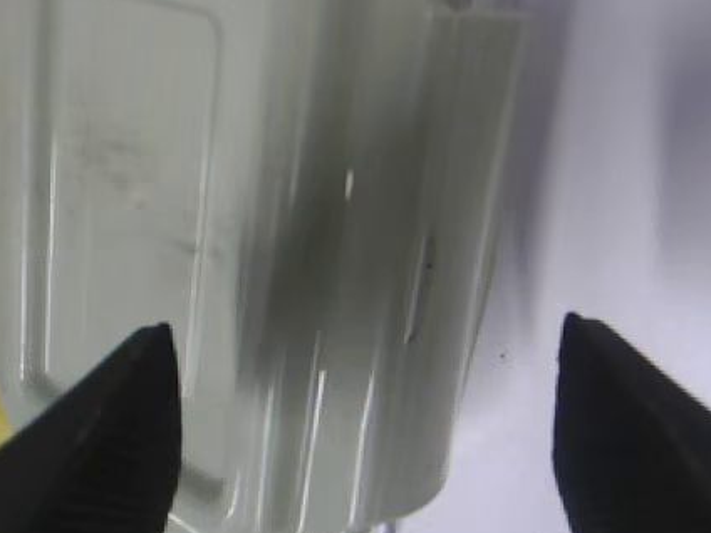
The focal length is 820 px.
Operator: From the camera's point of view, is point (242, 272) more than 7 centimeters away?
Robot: yes
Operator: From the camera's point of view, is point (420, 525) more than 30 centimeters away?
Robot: no
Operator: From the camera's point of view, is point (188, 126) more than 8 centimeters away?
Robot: yes
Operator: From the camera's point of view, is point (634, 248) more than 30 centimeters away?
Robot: no
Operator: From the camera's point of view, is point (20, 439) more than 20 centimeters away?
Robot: no
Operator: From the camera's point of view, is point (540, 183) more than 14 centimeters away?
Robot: yes
